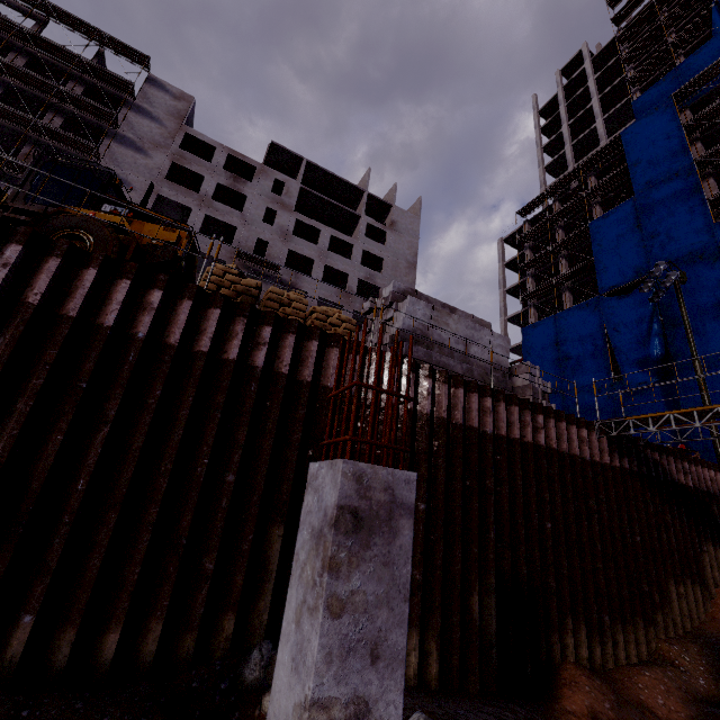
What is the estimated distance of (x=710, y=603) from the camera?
11.6 m

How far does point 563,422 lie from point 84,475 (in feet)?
37.4

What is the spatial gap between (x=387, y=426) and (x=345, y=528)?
762mm

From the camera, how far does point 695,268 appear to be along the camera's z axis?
82.8ft

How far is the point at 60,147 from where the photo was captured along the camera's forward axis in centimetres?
2884

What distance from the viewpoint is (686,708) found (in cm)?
786

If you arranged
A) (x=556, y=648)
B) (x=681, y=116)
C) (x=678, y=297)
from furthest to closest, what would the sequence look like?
(x=681, y=116) > (x=678, y=297) > (x=556, y=648)

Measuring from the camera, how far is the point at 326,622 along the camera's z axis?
2.04 metres

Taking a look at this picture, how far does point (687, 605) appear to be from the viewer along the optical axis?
36.6ft

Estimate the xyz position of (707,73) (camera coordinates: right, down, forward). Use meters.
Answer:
(27.93, -23.04, 28.97)

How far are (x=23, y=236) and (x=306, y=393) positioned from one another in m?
5.18

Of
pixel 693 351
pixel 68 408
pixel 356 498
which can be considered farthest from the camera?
pixel 693 351

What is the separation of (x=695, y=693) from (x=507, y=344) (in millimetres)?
9423

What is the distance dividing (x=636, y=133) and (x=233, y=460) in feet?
143

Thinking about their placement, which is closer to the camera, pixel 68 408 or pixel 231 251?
pixel 68 408

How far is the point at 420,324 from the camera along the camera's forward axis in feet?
33.0

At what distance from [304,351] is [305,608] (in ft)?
18.4

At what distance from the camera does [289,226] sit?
37094mm

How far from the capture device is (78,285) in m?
5.87

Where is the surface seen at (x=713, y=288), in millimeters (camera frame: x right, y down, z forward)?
(23587, -4762, 24000)

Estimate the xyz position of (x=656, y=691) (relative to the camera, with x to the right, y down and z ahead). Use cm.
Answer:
(672, 751, 816)

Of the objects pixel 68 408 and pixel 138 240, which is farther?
pixel 138 240

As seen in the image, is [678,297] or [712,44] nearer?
[678,297]
